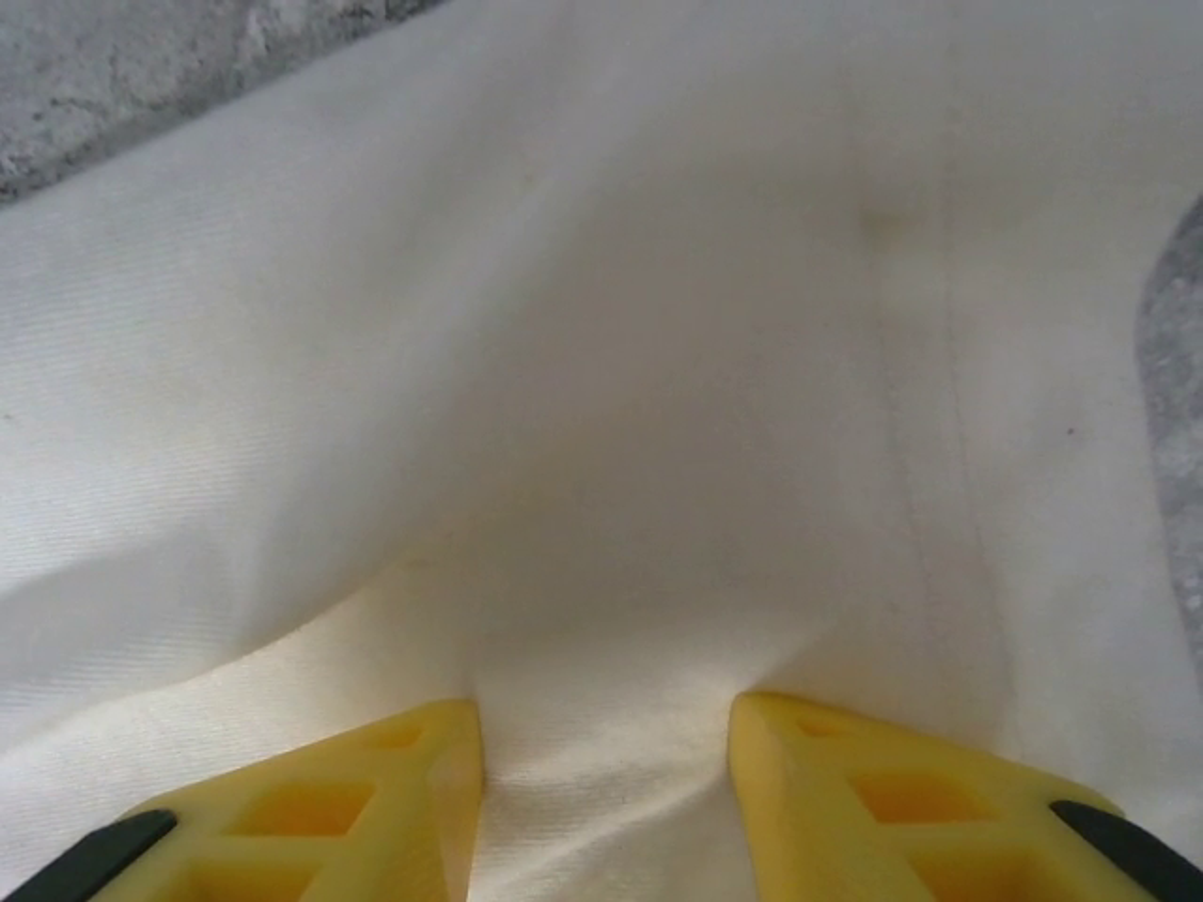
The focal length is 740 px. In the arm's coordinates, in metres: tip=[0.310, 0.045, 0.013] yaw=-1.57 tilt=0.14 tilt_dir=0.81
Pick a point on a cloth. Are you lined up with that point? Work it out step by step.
Cloth: at (662, 352)
Where the gripper would land: (614, 716)
Gap right in the picture ≈ 0.006 m
Gap up in the picture ≈ 0.048 m
Picture right, in the arm's axes = (cos(yaw), sin(yaw)) = (cos(-1.57), sin(-1.57)) = (0.001, -1.000)
Picture up, in the arm's axes = (-sin(yaw), cos(yaw)) = (1.000, 0.001)
Move = gap right × picture right + gap up × picture up = 0.006 × (0.001, -1.000) + 0.048 × (1.000, 0.001) = (0.048, -0.006) m
Goal = tip + move = (0.310, 0.045) + (0.048, -0.006) = (0.358, 0.039) m
Length of the move = √(0.048² + (-0.006)²) = 0.048 m
Lined up (within 0.02 m)? 0.048 ≥ 0.02, so no
